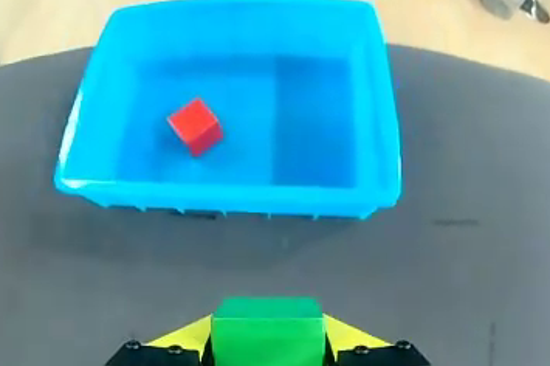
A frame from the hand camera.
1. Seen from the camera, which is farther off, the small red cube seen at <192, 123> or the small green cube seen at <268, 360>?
The small red cube
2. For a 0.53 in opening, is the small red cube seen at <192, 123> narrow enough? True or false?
False
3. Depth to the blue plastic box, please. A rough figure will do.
7 in
